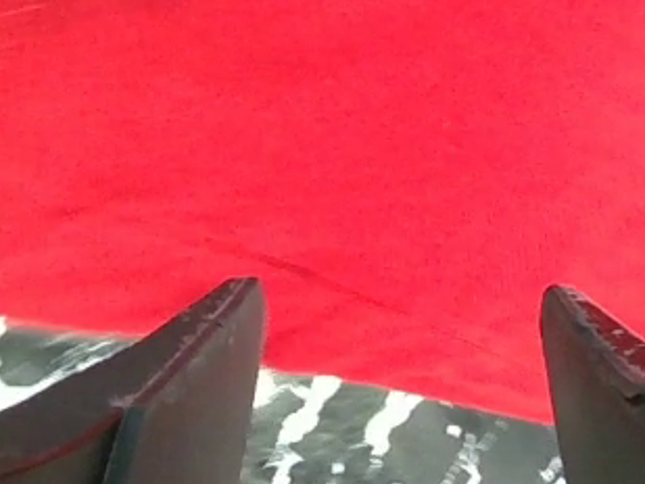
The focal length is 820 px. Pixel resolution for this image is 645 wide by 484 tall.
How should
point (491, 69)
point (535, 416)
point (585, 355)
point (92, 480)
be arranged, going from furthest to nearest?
point (535, 416) → point (491, 69) → point (585, 355) → point (92, 480)

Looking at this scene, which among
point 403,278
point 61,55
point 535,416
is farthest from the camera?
point 535,416

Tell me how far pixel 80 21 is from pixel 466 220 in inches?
5.17

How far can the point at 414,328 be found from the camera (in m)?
0.276

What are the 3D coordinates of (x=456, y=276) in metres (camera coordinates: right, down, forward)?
(0.045, 0.012, 0.272)

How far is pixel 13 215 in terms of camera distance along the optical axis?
21.2 cm

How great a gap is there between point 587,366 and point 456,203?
146 mm

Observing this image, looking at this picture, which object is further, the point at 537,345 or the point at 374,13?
the point at 537,345

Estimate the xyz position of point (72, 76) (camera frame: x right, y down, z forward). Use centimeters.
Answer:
(-6.0, -4.0, 20.2)

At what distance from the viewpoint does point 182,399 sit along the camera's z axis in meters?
0.105

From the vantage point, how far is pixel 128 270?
0.231m

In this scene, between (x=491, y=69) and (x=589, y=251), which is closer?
(x=491, y=69)

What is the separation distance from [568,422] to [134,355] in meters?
0.070

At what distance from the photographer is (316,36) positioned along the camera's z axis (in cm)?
21.7

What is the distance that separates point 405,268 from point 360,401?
53mm

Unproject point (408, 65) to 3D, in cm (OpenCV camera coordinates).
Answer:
(2.5, -5.1, 23.0)

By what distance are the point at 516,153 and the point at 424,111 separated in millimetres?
38

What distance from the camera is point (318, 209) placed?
0.242m

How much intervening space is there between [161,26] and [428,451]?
186 mm

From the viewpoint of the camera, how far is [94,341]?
0.780ft

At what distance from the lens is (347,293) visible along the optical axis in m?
0.260

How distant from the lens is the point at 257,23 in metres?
0.211

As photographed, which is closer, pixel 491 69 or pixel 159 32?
pixel 159 32
